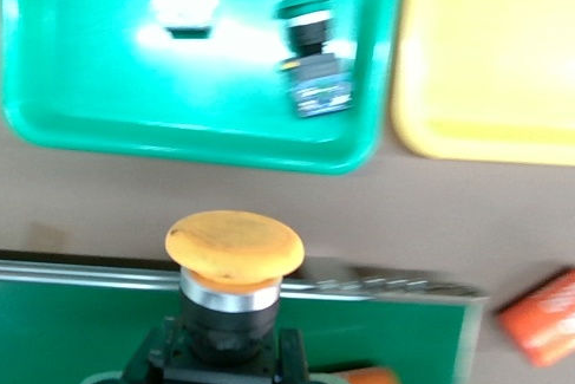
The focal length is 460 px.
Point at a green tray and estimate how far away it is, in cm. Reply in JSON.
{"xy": [97, 80], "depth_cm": 31.9}
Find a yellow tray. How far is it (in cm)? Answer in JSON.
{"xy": [515, 69], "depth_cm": 33.5}
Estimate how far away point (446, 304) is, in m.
0.297
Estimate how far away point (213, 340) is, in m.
0.130
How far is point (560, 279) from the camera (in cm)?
36.4
